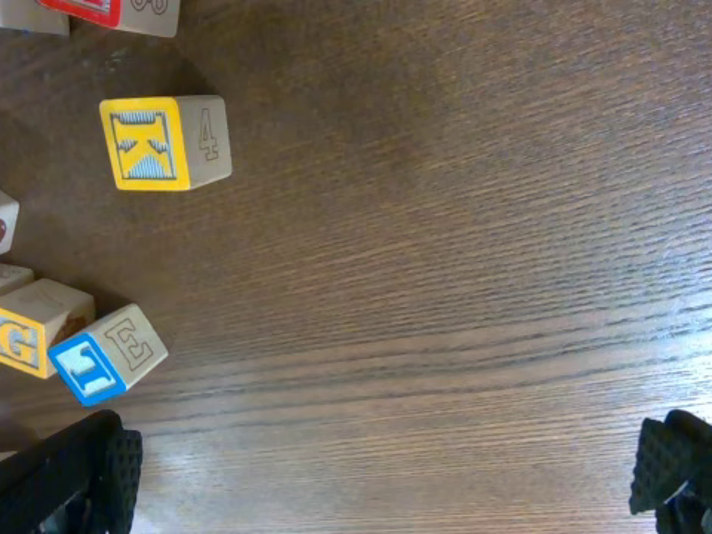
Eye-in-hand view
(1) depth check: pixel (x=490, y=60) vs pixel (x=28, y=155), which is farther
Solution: pixel (x=28, y=155)
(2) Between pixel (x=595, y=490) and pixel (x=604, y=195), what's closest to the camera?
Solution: pixel (x=604, y=195)
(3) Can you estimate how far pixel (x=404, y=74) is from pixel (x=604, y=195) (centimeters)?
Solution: approx. 7.8 cm
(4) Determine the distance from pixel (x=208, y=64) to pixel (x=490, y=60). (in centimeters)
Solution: approx. 10.0 cm
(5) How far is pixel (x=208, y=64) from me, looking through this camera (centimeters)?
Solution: approx. 17.6 cm
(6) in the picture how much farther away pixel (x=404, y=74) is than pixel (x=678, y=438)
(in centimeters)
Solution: approx. 8.0 cm
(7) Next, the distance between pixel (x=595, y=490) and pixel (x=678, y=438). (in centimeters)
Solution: approx. 14.4 cm
